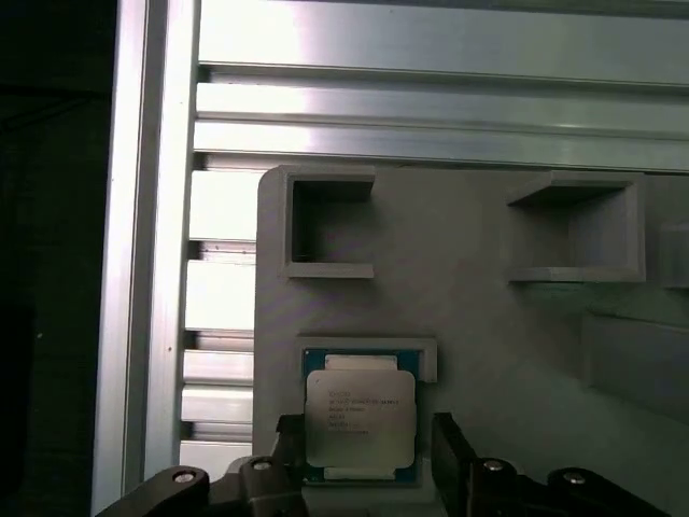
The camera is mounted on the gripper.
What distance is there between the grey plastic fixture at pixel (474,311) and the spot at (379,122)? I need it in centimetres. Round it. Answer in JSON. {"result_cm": 9}
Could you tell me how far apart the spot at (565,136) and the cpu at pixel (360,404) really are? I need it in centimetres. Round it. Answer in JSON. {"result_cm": 15}
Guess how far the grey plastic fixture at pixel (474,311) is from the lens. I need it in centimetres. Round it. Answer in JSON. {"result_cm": 18}
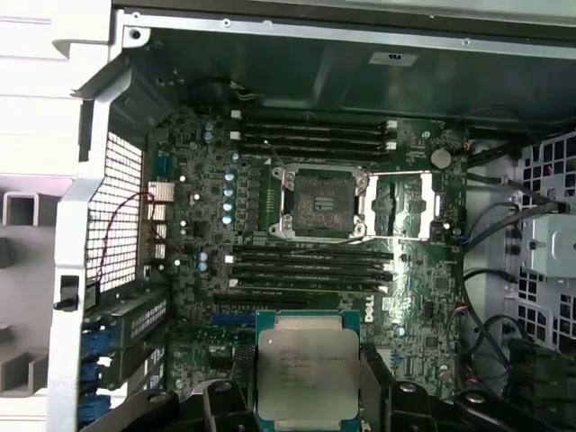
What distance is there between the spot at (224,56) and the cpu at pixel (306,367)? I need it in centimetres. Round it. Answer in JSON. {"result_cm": 20}
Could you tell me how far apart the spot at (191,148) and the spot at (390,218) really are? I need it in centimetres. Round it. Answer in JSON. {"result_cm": 20}
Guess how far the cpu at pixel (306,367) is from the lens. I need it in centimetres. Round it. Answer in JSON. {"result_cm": 15}
